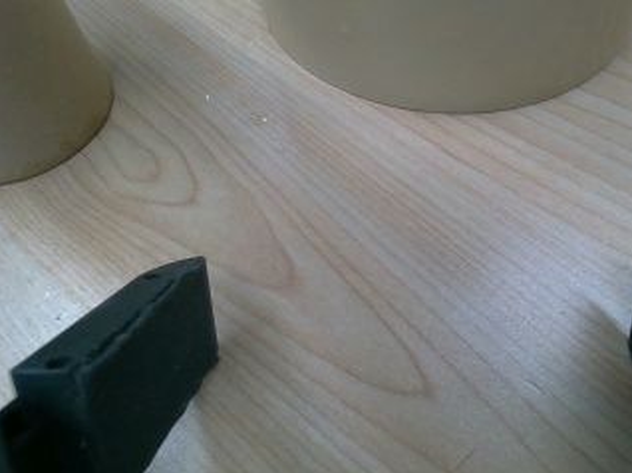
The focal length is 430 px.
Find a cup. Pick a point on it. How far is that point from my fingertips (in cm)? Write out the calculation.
Where the fingertips would meet: pixel (418, 271), depth ≈ 11.2 cm
Cup: pixel (428, 54), depth ≈ 11.0 cm
Ahead = object depth - fingertip depth = 11.0 - 11.2 = -0.2 cm
Right of the fingertips ≈ 0.2 cm
Down from the fingertips ≈ -5.5 cm
Distance = √(ahead² + right² + down²) = √((-0.2)² + 0.2² + (-5.5)²) = 5.5 cm
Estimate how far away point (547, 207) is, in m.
0.113
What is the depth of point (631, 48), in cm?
14.0
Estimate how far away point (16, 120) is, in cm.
10.5
